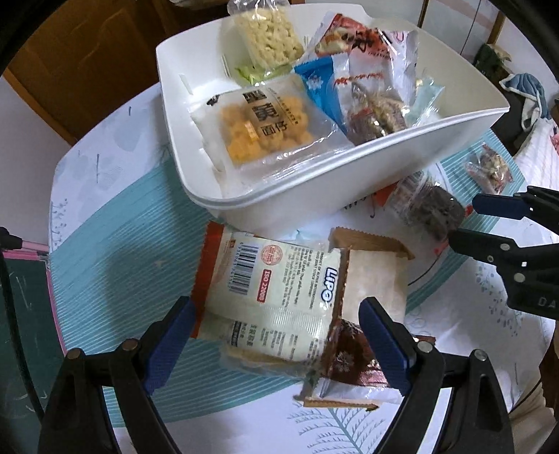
Depth comparison between the spot at pixel (248, 131) and the spot at pixel (314, 325): which is farther?
the spot at pixel (248, 131)
Give me the depth of the spot at pixel (388, 409).
~11.3 centimetres
I'm checking: the spot at pixel (434, 223) further than 8.6 centimetres from the camera? Answer yes or no.
yes
Tell me which of the spot at pixel (143, 79) and the spot at pixel (238, 293) is more distant from the lens.
the spot at pixel (143, 79)
Checking: how far is the spot at pixel (374, 387) from my camera right now?
~10.1 centimetres
If I drew a straight line from the spot at pixel (314, 325) to the spot at pixel (238, 293), how long would it be?
~4.1 centimetres
